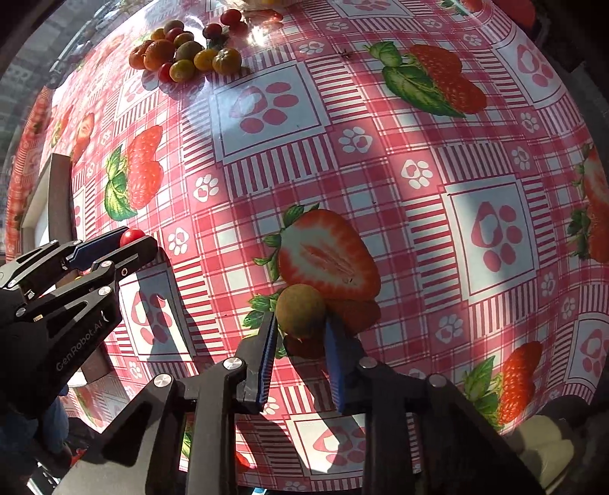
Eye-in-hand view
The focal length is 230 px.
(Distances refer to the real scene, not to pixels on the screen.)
The segment joining the spot at <404, 224> and the spot at <239, 419> has a length of 170 mm.
The depth of the spot at <441, 181> is 111 mm.
A straight line from the spot at <305, 207> to the spot at <300, 198> would be 6 mm long.
The distance from the camera to the spot at <404, 224> is 116 mm.
From the lens, the spot at <219, 140> is about 134 mm away.
The spot at <300, 198> appears at a camera distance of 126 mm.
